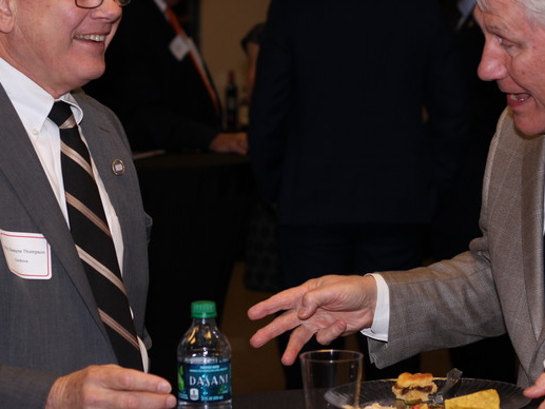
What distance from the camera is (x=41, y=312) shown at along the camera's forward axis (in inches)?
77.1

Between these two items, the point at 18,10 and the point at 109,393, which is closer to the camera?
the point at 109,393

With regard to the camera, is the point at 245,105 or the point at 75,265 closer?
the point at 75,265

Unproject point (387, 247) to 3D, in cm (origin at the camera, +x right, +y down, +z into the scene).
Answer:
(47, 17, 433)

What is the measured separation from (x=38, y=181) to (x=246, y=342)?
13.6 ft

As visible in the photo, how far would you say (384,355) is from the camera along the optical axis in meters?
2.23

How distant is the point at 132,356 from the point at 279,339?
2626 millimetres

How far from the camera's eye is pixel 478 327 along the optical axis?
92.3 inches

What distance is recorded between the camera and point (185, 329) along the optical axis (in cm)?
417

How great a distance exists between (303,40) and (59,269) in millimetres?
2384

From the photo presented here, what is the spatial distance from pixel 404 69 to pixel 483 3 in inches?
81.7

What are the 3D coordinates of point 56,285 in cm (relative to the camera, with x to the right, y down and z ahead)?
(-40, 15, 197)

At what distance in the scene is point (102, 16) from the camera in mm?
2190

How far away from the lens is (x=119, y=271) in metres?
2.14

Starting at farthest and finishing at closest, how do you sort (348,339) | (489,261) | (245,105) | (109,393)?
(245,105) → (348,339) → (489,261) → (109,393)

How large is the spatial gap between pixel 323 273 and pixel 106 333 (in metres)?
2.29

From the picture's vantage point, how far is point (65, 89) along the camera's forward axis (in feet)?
7.21

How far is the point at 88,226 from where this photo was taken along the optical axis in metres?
2.10

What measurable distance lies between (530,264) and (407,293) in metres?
0.26

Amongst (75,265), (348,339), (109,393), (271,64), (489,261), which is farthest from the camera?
(348,339)

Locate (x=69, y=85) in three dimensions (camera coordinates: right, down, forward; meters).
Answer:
(-0.42, -0.25, 2.19)

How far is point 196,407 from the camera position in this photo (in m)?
1.76
